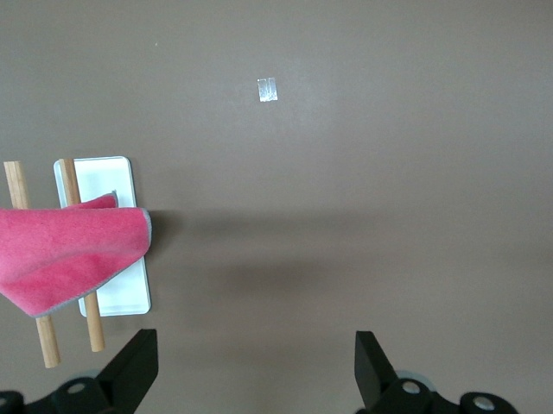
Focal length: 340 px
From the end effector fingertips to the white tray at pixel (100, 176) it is 419 mm.
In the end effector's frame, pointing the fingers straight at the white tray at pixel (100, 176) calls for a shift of 249 mm to the left and 84 mm up.
